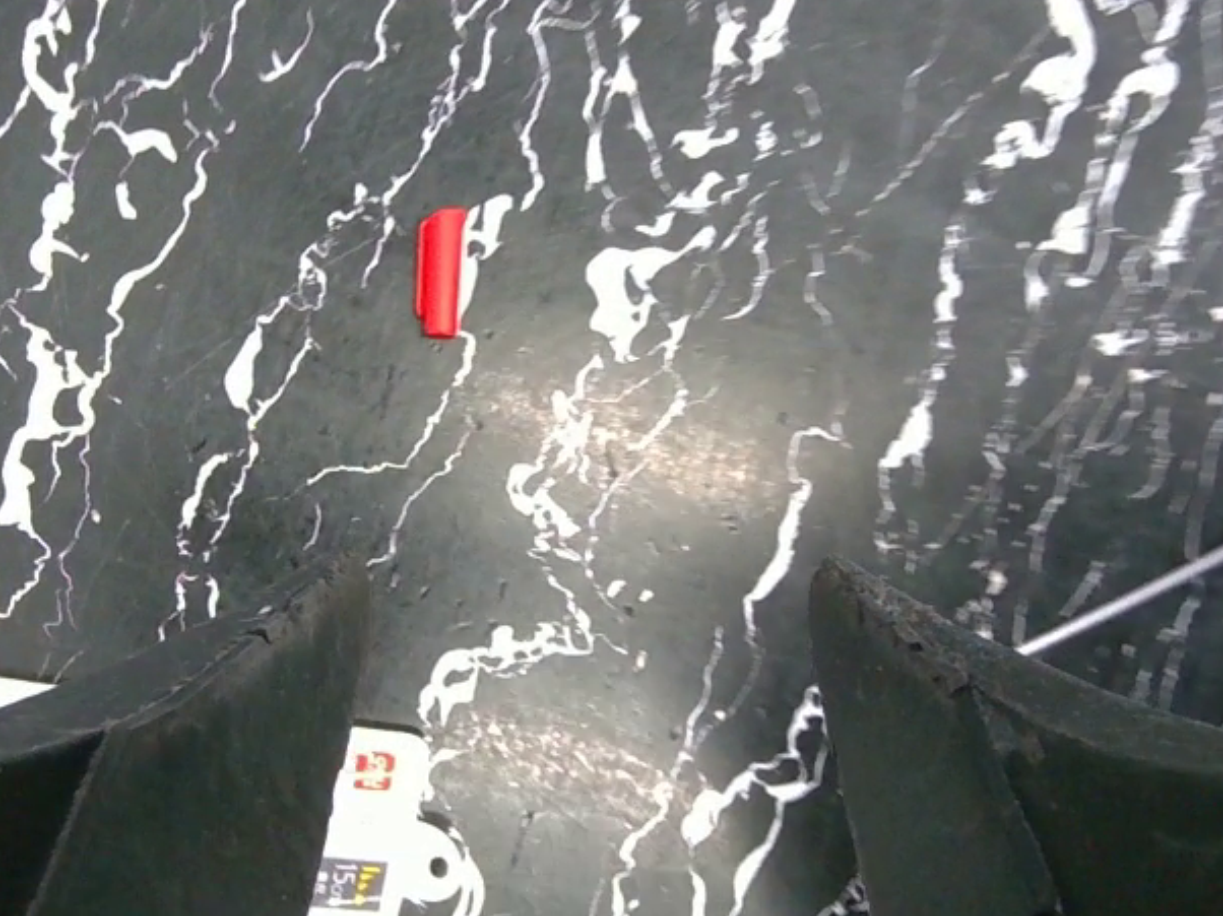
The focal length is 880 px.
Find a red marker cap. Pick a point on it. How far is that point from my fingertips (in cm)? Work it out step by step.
Where the fingertips would meet: at (585, 574), depth ≈ 14.9 cm
Red marker cap: at (445, 226), depth ≈ 29.0 cm
Forward = object depth - fingertip depth = 29.0 - 14.9 = 14.1 cm
Right of the fingertips ≈ -4.8 cm
Down from the fingertips ≈ -9.8 cm
Total distance = √(forward² + right² + down²) = √(14.1² + (-4.8)² + (-9.8)²) = 17.8 cm
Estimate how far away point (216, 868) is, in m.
0.09
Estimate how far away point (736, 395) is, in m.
0.32
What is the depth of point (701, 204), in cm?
31.6
